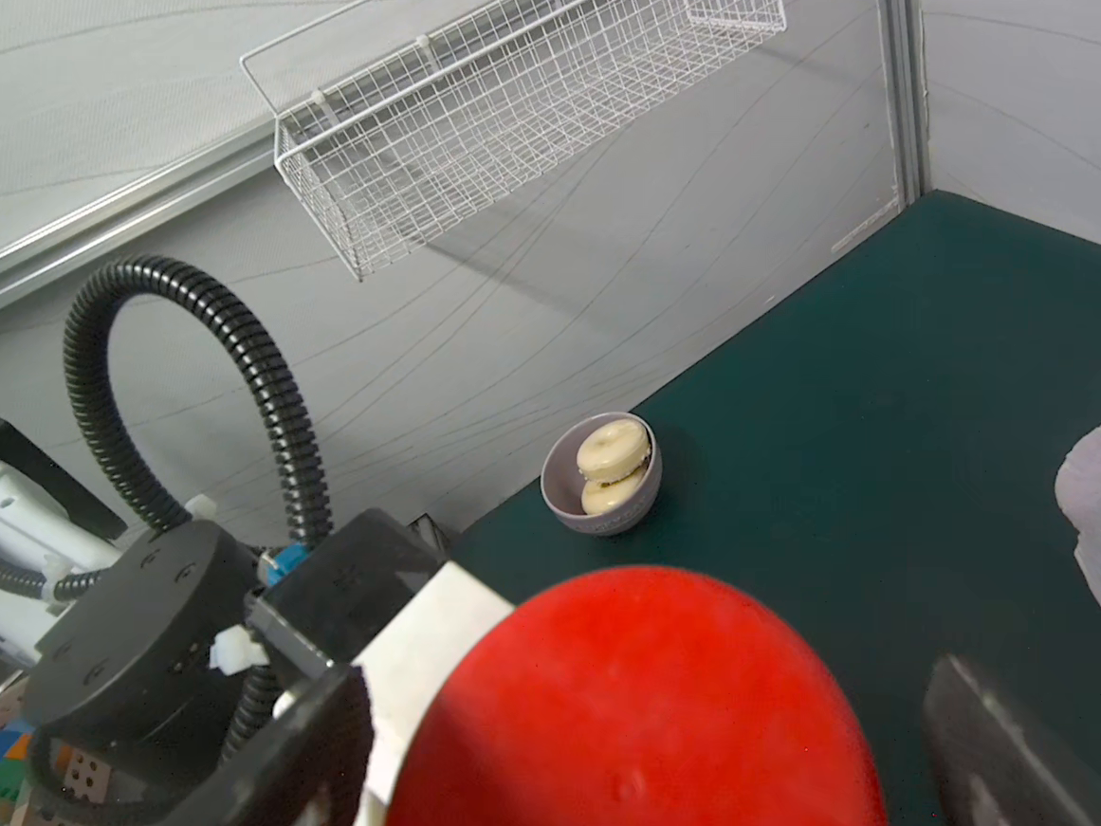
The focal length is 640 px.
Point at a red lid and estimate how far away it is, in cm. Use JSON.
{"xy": [640, 757], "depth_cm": 8.3}
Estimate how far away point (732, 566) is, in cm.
54.9
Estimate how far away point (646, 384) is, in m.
0.80
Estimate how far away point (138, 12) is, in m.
0.45
